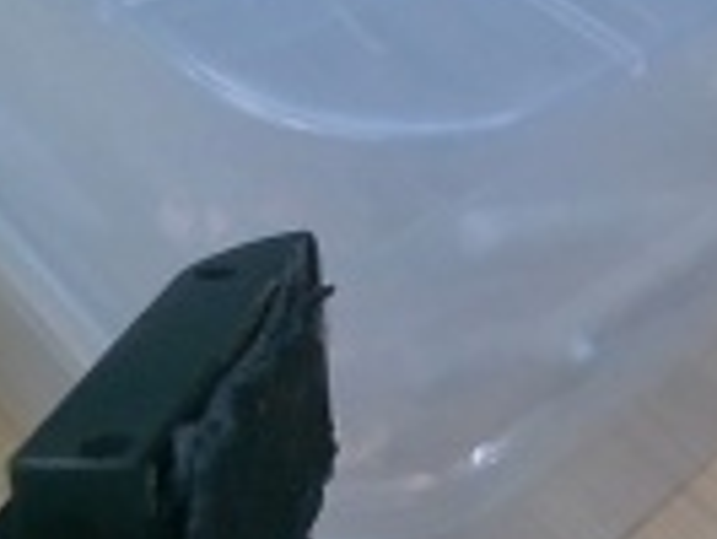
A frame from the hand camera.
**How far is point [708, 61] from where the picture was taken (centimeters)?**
about 16.7 centimeters

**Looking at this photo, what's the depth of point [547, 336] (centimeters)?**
about 18.1 centimeters

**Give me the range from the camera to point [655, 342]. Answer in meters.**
about 0.200 meters

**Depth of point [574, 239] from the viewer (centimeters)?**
about 17.3 centimeters

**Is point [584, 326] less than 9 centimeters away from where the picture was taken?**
no

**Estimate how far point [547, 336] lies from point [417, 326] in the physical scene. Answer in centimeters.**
about 2.6 centimeters

